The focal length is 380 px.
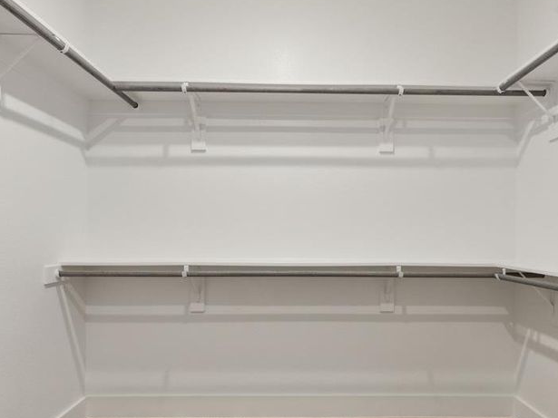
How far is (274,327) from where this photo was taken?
2.49 m

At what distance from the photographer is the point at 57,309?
2.24m

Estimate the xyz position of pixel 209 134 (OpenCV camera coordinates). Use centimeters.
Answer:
(-45, -48, 258)

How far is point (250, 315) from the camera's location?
2.50m

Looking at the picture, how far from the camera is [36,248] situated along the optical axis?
2073 mm

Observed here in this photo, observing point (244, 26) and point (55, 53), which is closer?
point (55, 53)

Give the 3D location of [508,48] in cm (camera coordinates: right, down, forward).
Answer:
(155, -108, 252)

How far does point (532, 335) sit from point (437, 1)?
2255 millimetres

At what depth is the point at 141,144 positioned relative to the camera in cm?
261

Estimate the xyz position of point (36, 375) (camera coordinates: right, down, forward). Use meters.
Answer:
(-1.25, 0.87, 2.03)

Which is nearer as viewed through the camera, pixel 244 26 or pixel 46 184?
pixel 46 184

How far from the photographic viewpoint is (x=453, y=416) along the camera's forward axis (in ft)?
7.69

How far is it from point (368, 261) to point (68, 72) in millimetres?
1967

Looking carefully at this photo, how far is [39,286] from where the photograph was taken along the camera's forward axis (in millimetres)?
2083

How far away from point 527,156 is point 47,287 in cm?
296

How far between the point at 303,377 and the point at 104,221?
1.65 metres

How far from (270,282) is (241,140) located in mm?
954

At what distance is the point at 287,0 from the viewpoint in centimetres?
260

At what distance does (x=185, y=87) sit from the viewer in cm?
222

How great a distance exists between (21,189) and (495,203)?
276 cm

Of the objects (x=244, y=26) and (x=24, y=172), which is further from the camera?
(x=244, y=26)
